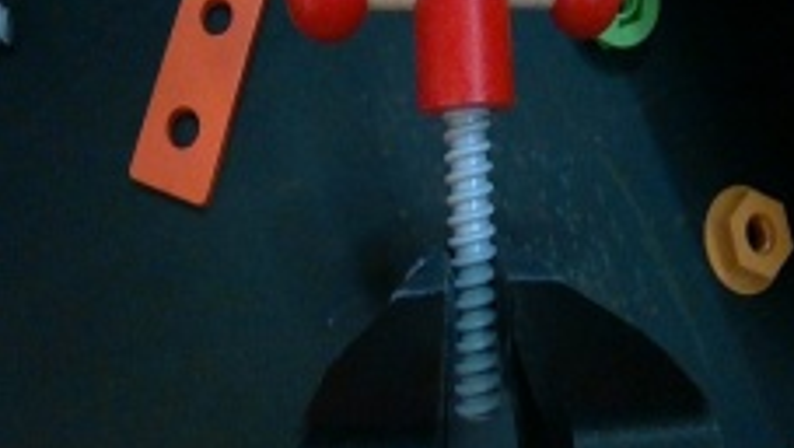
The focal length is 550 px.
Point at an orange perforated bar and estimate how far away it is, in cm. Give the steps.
Location: (180, 145)
Edges: (179, 17), (249, 38)
Span in the image = sqrt((249 - 179)^2 + (38 - 17)^2) = 73 px
Actual span ≈ 2.9 cm
Distance from the camera = focal length * actual span / span in the image = 550 * 2.9 / 73 = 21.8 cm
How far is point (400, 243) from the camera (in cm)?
21.1
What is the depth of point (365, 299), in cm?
20.6
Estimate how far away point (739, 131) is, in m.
0.23
